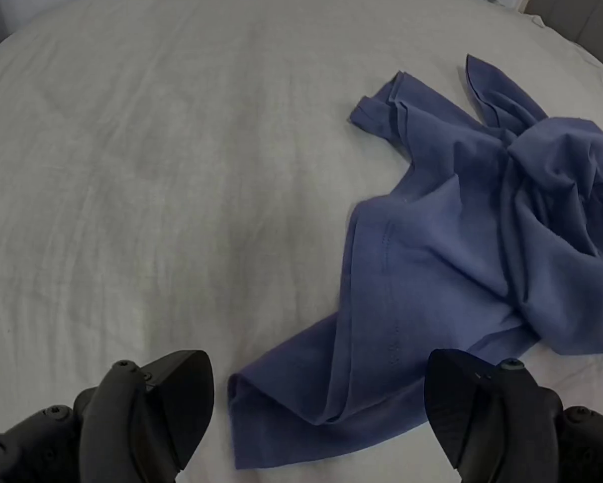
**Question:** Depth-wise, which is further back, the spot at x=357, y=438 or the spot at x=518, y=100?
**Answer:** the spot at x=518, y=100

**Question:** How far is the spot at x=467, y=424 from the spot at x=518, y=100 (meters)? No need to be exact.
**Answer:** about 0.30 m

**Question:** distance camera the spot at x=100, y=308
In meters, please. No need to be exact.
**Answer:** about 0.12 m

